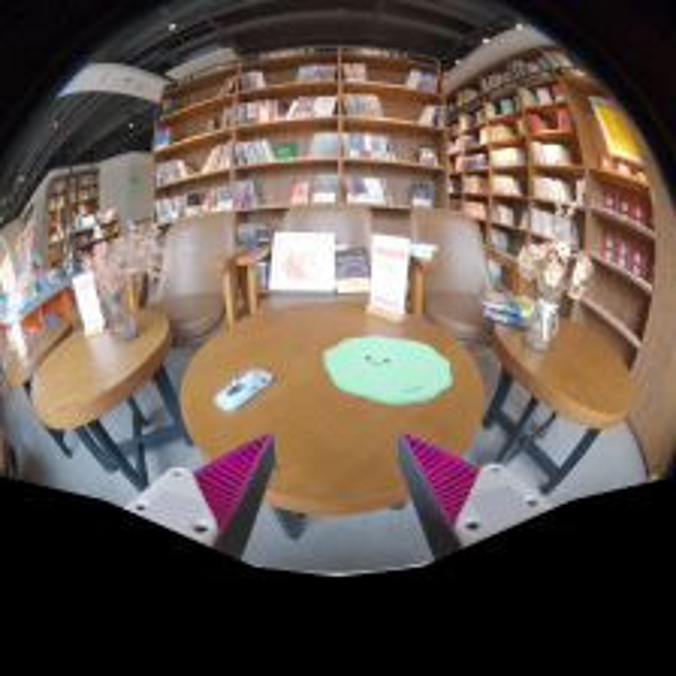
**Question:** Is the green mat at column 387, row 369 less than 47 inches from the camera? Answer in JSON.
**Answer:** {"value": true}

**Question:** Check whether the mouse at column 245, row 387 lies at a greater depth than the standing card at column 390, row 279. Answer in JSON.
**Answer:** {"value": false}

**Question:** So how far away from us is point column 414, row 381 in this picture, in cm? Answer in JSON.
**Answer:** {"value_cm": 46.4}

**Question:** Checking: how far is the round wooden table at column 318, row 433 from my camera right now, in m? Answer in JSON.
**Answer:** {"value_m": 0.362}

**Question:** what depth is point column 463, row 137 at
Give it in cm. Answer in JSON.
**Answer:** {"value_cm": 280.2}

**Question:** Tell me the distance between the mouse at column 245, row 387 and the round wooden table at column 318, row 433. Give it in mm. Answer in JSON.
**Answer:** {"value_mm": 151}

